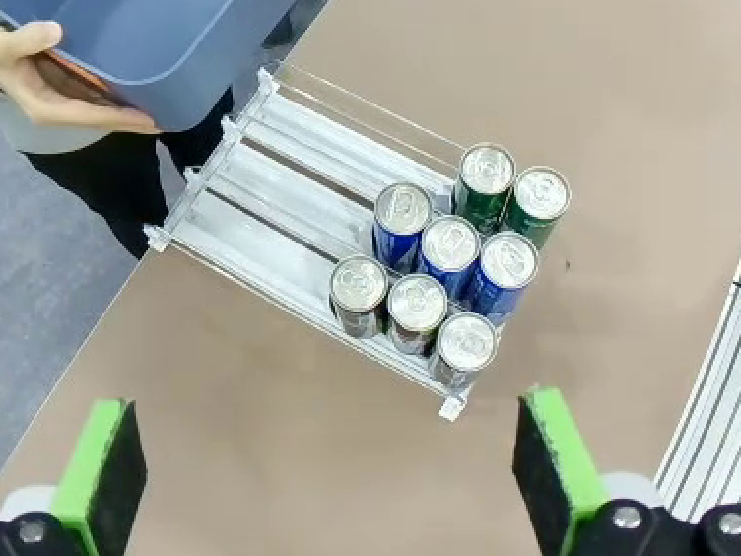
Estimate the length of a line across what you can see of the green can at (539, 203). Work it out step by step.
Real size ≈ 4.8 cm
Edges: (515, 188), (560, 217)
Apparent size = sqrt((560 - 515)^2 + (217 - 188)^2) = 54 px
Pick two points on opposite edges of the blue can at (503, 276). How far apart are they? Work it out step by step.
Real size ≈ 4.5 cm
Edges: (480, 265), (526, 288)
Apparent size = sqrt((526 - 480)^2 + (288 - 265)^2) = 51 px
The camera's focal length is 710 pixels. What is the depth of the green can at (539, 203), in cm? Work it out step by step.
Distance from the camera = focal length * real size / apparent size = 710 * 4.8 / 54 = 63.1 cm
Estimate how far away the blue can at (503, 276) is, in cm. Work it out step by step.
Distance from the camera = focal length * real size / apparent size = 710 * 4.5 / 51 = 62.6 cm
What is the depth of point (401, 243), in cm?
63.4
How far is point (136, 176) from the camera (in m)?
1.038
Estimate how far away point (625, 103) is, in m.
0.813
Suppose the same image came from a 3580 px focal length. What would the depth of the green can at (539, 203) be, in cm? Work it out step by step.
Distance from the camera = focal length * real size / apparent size = 3580 * 4.8 / 54 = 318.2 cm
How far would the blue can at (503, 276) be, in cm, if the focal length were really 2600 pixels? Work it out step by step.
Distance from the camera = focal length * real size / apparent size = 2600 * 4.5 / 51 = 229.4 cm
